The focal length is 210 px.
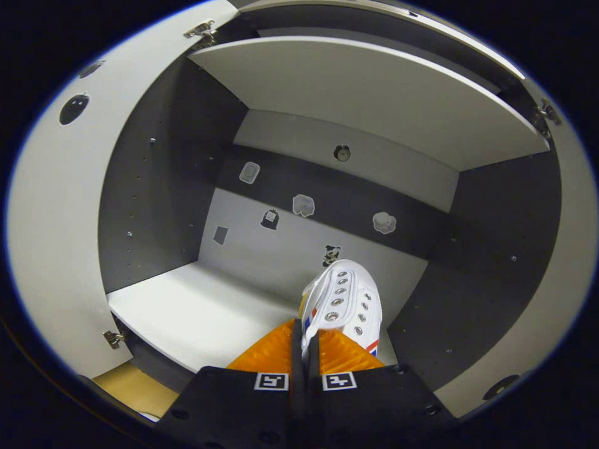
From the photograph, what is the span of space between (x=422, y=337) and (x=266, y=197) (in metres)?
0.423

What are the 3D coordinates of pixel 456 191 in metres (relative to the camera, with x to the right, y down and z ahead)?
(0.321, -0.079, 0.309)

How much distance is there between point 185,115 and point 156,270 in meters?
0.324

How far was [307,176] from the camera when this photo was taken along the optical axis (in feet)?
1.267

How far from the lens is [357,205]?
36.9cm

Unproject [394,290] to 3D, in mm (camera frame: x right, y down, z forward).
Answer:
(197, 155, 360)

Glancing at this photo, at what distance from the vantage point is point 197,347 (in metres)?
0.193

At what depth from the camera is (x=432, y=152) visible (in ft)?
1.006

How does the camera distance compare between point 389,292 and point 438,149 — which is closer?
point 438,149

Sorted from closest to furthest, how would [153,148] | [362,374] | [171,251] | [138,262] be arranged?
[362,374]
[153,148]
[138,262]
[171,251]

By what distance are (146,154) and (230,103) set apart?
0.216 meters

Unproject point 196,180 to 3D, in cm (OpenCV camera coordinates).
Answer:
(-20.2, -9.9, 34.7)

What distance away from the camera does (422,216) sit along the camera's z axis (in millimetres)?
340

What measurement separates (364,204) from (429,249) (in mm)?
174

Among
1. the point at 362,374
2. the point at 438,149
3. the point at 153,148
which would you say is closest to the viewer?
the point at 362,374

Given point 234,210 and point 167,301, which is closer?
point 167,301

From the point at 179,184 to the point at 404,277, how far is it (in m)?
0.480

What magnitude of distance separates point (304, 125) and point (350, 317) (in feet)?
1.329

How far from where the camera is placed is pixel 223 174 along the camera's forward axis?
41.5 centimetres

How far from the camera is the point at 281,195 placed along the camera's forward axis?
15.72 inches

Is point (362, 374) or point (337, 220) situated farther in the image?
point (337, 220)

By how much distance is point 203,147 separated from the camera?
1.053 ft

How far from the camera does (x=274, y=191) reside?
0.401 metres
